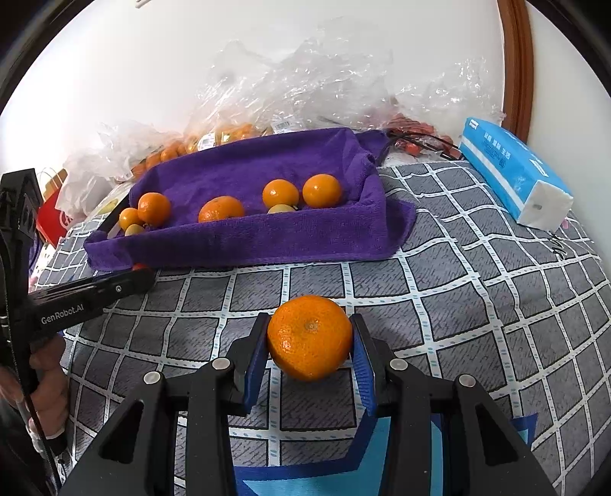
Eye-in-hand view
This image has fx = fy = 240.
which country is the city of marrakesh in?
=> morocco
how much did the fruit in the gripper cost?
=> can't tell from the photo
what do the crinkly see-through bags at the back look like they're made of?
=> they look like they're made of thin clear plastic.
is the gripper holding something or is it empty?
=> holding an orange fruit
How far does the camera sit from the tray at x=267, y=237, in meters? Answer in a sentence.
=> The depth is 0.164 m.
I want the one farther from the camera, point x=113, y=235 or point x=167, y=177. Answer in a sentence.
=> My answer is point x=167, y=177.
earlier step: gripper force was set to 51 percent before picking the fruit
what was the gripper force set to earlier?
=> it was set to 51 percent.
